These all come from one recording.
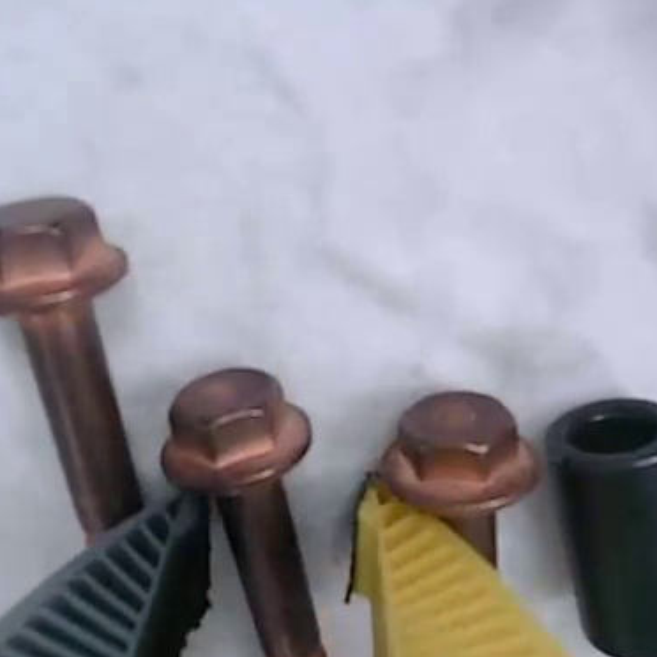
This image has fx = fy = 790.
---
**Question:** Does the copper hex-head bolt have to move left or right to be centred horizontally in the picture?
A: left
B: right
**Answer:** A

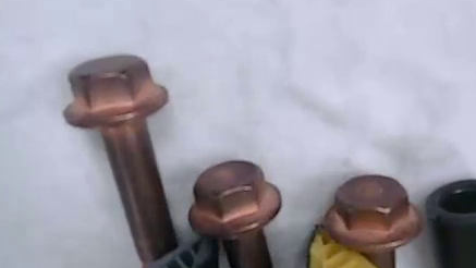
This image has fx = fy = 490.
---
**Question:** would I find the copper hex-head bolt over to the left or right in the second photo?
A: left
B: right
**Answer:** B

